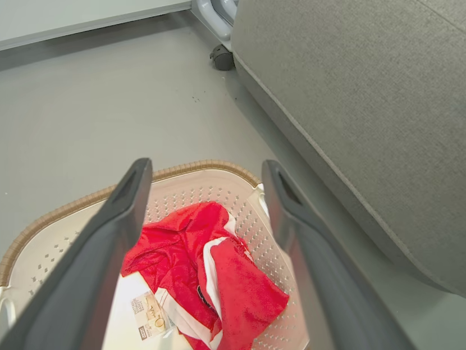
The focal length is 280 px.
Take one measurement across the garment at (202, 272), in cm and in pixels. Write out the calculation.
Real size ≈ 18.9 cm
Edges: (156, 223), (259, 334)
Size in pixels = √((259 - 156)² + (334 - 223)²) = 151 px
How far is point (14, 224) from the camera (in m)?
0.43
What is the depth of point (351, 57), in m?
0.32
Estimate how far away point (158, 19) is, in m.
0.77
